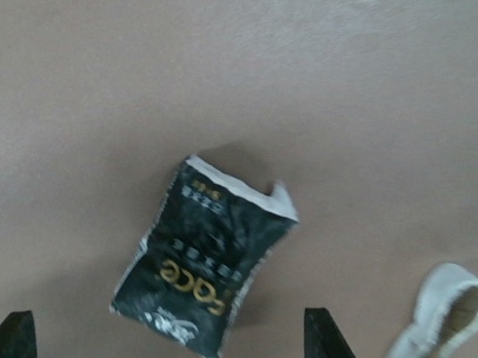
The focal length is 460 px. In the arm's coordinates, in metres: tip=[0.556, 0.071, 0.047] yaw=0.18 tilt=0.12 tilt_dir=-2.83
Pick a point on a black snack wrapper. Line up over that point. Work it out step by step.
Black snack wrapper: at (204, 263)
Spot straight below the gripper: (183, 284)
Gap right in the picture ≈ 0.009 m
Gap up in the picture ≈ 0.010 m
Picture right, in the arm's axes = (cos(yaw), sin(yaw)) = (cos(0.18), sin(0.18)) = (0.984, 0.179)
Picture up, in the arm's axes = (-sin(yaw), cos(yaw)) = (-0.179, 0.984)
Move = gap right × picture right + gap up × picture up = 0.009 × (0.984, 0.179) + 0.010 × (-0.179, 0.984) = (0.007, 0.011) m
New position = tip + move = (0.556, 0.071) + (0.007, 0.011) = (0.563, 0.082) m
Distance to move = √(0.007² + 0.011²) = 0.013 m
Lined up before moving (within 0.02 m)? 0.013 < 0.02, so yes
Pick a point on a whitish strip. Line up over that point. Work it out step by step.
Whitish strip: at (445, 310)
Spot straight below the gripper: (183, 284)
Gap right in the picture ≈ 0.114 m
Gap up in the picture ≈ -0.016 m
Picture right, in the arm's axes = (cos(yaw), sin(yaw)) = (cos(0.18), sin(0.18)) = (0.984, 0.179)
Picture up, in the arm's axes = (-sin(yaw), cos(yaw)) = (-0.179, 0.984)
Move = gap right × picture right + gap up × picture up = 0.114 × (0.984, 0.179) + (-0.016) × (-0.179, 0.984) = (0.115, 0.005) m
New position = tip + move = (0.556, 0.071) + (0.115, 0.005) = (0.671, 0.076) m
Distance to move = √(0.115² + 0.005²) = 0.115 m
Lined up before moving (within 0.02 m)? 0.115 ≥ 0.02, so no
